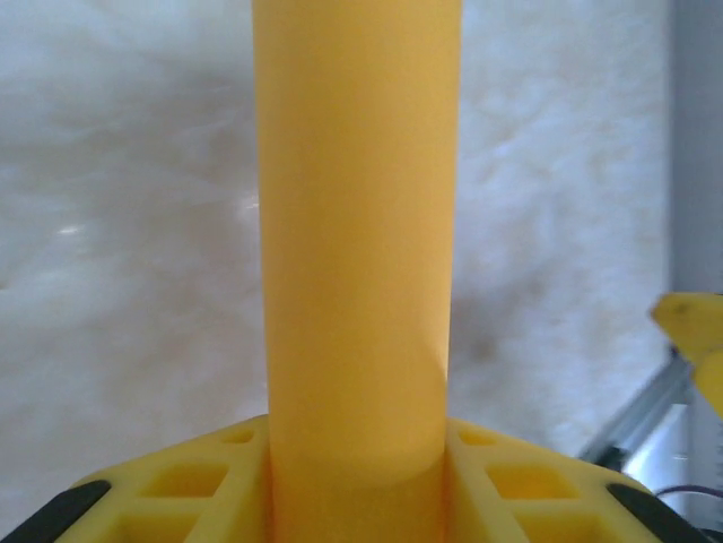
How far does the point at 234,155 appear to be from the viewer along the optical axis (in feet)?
0.584

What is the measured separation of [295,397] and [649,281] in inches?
20.03

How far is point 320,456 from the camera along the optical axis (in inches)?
2.77

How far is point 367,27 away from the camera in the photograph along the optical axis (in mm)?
59

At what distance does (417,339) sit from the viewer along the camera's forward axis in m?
0.070

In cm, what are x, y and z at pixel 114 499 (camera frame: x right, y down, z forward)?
(-3.3, 3.1, 6.0)

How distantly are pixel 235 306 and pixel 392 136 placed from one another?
0.138 metres

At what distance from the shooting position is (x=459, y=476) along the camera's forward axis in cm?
6.9

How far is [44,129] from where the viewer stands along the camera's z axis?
139 mm

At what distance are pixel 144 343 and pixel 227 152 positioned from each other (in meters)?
0.080

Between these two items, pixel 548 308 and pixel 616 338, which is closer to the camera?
pixel 548 308

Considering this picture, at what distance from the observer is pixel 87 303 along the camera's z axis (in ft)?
0.496

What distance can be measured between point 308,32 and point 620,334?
0.468 metres

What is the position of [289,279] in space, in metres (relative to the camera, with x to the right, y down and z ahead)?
(-0.010, 0.001, 0.068)

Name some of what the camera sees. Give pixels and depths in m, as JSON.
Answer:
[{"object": "sheet", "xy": [356, 226], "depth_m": 0.064}]

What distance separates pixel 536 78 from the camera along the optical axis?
0.996 ft

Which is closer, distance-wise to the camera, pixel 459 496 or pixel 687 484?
pixel 459 496

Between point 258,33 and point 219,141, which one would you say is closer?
point 258,33
